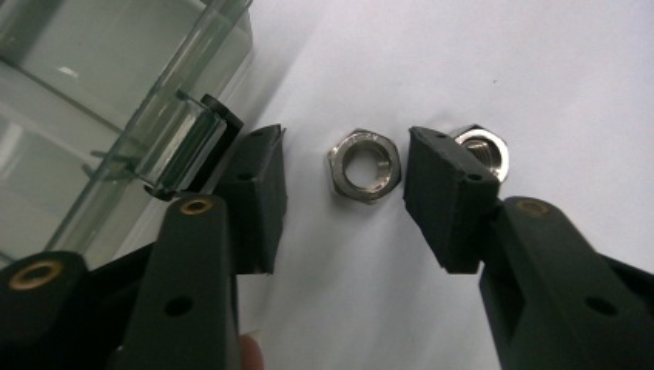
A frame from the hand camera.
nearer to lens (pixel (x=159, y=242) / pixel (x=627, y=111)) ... Pixel (x=159, y=242).
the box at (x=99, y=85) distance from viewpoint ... 4 in.
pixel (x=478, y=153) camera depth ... 4 in.
